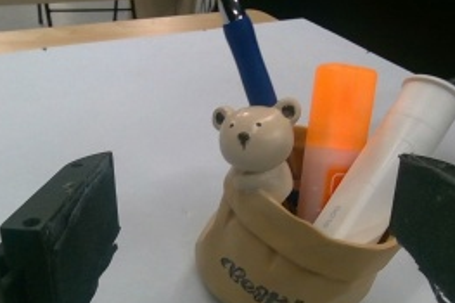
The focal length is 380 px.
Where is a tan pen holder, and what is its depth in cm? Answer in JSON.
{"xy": [288, 276], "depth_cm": 14.8}
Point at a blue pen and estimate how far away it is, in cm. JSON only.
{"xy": [237, 23], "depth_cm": 14.2}
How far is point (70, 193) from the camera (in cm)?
7.5
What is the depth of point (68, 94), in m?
0.315
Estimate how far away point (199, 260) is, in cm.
19.0
